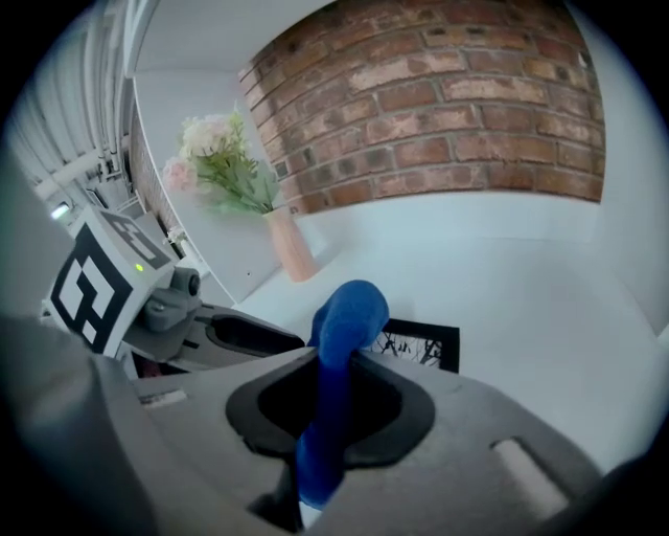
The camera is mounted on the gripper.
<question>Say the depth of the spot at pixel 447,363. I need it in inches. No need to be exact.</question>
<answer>4</answer>
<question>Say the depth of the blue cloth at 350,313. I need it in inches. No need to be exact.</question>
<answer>4</answer>
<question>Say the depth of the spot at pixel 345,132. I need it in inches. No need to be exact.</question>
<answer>11</answer>
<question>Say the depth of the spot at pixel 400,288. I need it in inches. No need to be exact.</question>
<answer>8</answer>
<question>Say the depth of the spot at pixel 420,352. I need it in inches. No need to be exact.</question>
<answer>5</answer>
